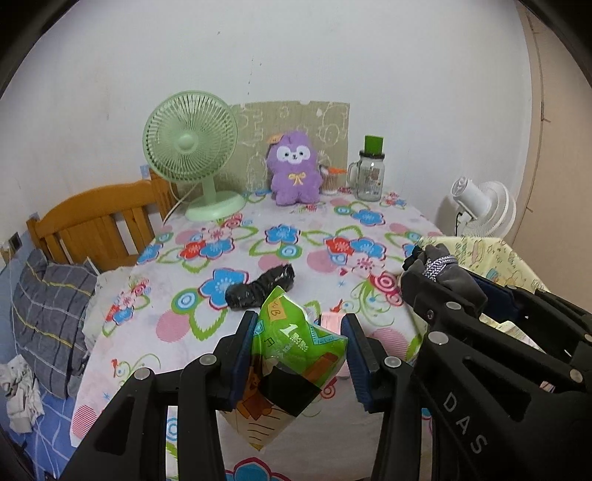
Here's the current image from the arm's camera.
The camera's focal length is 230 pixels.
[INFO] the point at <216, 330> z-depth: 11.0 inches
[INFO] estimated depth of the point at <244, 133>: 23.1 inches
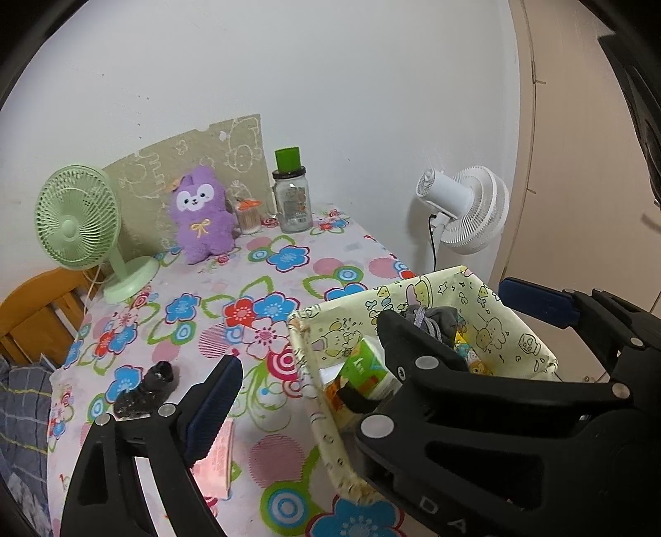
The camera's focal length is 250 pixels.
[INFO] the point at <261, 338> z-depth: 12.8 inches
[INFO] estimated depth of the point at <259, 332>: 13.1 inches
